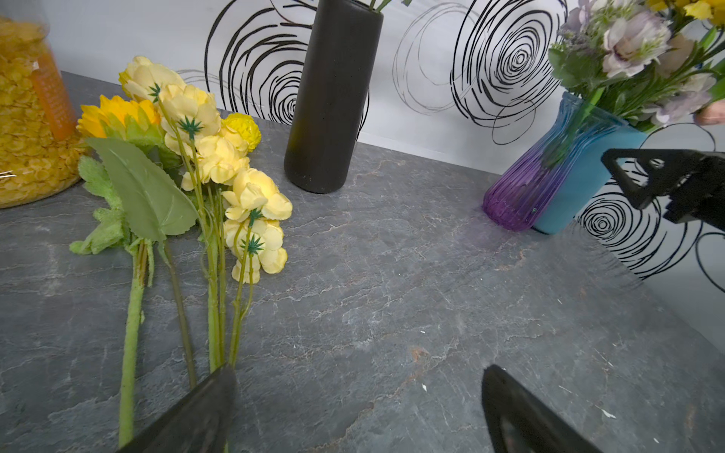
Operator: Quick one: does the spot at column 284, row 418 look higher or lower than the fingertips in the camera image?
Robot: lower
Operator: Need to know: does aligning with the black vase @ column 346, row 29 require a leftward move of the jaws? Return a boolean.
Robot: true
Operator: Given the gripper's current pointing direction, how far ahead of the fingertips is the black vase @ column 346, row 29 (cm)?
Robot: 25.6 cm
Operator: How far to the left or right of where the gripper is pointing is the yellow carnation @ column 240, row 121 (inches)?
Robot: 6.6 in to the left
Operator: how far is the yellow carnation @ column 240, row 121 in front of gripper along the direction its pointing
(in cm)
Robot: 32.1 cm
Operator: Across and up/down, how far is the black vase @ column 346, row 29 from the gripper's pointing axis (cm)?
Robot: 1.4 cm to the left, 14.2 cm up
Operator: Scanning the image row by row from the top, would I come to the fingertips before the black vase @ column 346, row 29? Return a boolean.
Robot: false
